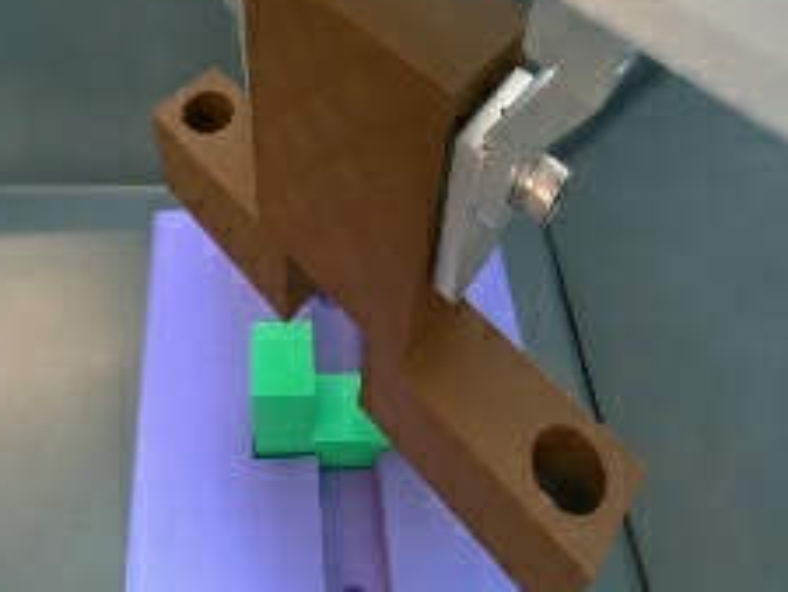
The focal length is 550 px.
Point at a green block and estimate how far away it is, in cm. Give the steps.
Pixel: (281, 355)
Edges: (253, 388), (313, 388)
Size in the image = 313 - 253 = 60 px
Physical size: about 2.8 cm
Distance from the camera = focal length * physical size / size in the image = 550 * 2.8 / 60 = 25.7 cm
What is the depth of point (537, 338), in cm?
40.7
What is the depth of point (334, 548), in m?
0.298
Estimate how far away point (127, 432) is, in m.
0.348
